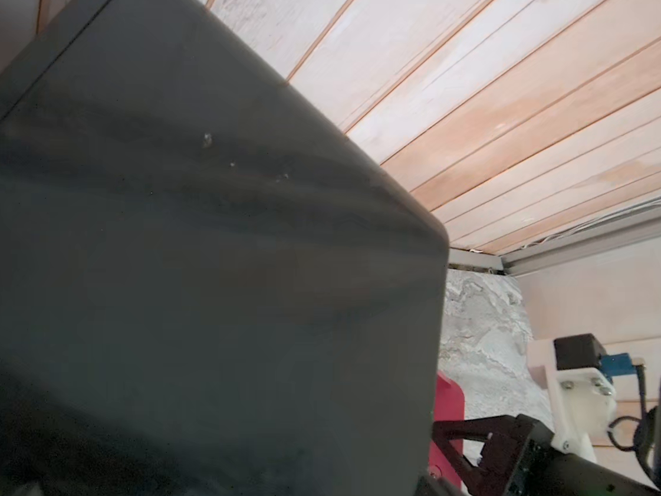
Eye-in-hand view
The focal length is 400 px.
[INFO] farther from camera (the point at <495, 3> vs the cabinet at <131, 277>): point at <495, 3>
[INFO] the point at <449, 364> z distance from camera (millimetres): 514
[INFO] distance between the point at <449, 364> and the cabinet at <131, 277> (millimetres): 467
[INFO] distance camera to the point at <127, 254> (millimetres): 107
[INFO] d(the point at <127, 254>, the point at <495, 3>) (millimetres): 250
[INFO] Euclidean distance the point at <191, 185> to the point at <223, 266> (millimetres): 30
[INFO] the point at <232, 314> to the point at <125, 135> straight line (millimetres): 67
